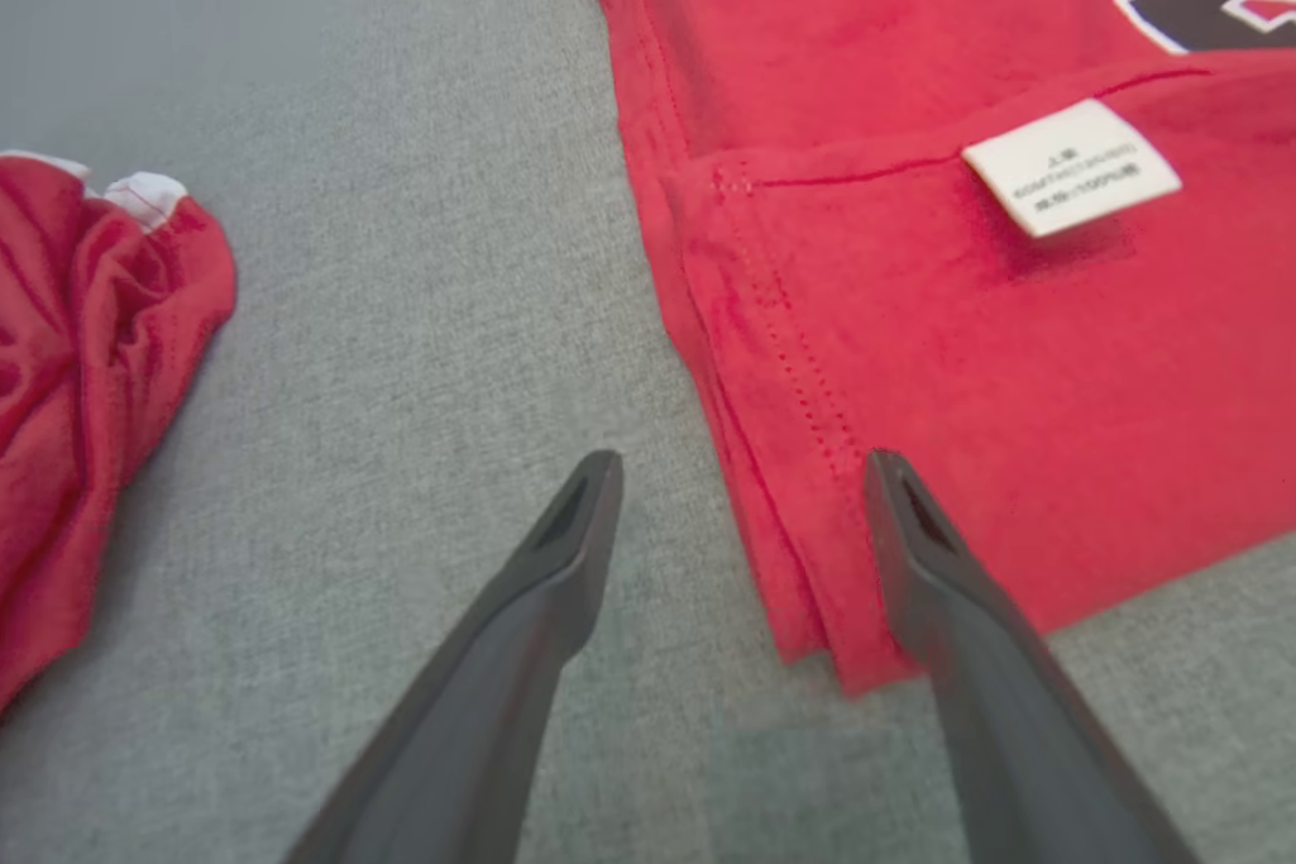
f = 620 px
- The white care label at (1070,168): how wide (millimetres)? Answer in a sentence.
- The estimated width of the white care label at (1070,168) is 28 mm.
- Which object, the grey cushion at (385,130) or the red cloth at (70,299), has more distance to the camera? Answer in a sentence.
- Of the grey cushion at (385,130) and the red cloth at (70,299), the more remote from the camera is the grey cushion.
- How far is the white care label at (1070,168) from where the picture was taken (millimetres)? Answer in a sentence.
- The white care label at (1070,168) appears at a camera distance of 115 mm.
